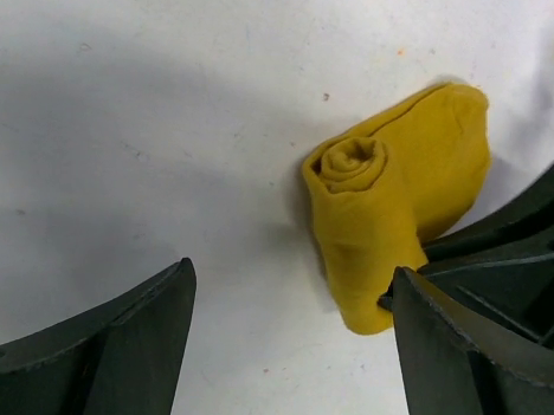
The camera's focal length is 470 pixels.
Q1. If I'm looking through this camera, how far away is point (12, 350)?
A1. 80 mm

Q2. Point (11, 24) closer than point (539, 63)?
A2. Yep

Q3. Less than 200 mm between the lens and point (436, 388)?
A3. Yep

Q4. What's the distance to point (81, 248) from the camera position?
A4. 147 mm

